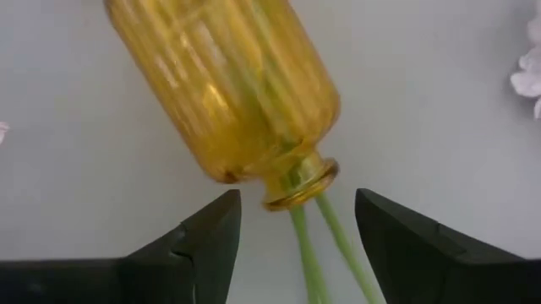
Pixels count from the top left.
Do I correct left or right to get aligned with the stem at (331,219)?
I'd say right.

If I want the fingers aimed exactly at the yellow vase, how do I shift them without going forward?
Move the gripper 2.7 cm to the left and 5.5 cm up.

How far above or below the gripper's pointing line is the stem at (331,219) in the wrist camera image?
About 2.8 cm down.

